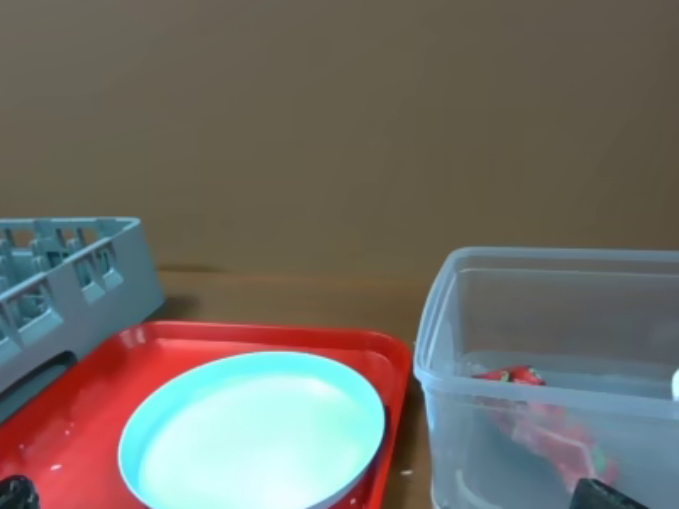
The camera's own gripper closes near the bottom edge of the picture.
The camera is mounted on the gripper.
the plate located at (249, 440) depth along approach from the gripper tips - 24.6 centimetres.
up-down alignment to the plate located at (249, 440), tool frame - Down 18.3 centimetres.
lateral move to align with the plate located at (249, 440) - Left 4.0 centimetres.
